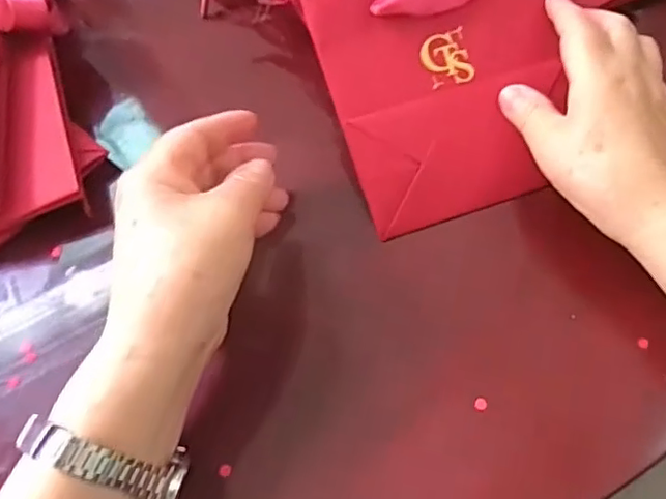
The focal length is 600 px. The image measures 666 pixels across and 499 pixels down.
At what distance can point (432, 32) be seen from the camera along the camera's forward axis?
332mm

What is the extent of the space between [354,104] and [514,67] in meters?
0.096

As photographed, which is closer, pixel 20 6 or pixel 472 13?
pixel 472 13

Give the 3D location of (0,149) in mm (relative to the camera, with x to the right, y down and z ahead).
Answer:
(-180, -59, 369)

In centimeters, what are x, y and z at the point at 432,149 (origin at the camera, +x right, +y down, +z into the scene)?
(5.8, -5.8, 33.0)

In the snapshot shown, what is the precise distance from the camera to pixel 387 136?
1.083 ft

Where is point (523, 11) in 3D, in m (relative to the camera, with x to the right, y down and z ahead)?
(0.112, -0.140, 0.325)

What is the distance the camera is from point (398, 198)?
33.3 centimetres

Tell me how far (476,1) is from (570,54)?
0.070m

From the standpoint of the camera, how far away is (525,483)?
26.6 cm

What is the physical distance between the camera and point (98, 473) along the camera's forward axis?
0.244 m

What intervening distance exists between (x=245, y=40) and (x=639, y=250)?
1.251 feet

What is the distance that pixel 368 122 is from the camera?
33.0 cm

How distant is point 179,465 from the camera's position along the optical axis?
10.59 inches

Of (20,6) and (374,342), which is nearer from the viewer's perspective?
(374,342)

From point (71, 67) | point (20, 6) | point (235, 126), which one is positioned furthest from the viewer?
point (71, 67)

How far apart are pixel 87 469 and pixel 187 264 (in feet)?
0.263

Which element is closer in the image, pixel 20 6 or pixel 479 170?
pixel 479 170

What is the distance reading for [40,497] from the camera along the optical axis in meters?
0.234

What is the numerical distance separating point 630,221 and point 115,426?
23.3 cm

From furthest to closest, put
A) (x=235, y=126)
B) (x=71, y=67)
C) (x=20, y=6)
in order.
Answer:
1. (x=71, y=67)
2. (x=20, y=6)
3. (x=235, y=126)

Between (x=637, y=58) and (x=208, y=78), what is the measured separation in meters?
0.356

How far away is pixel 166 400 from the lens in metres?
0.259
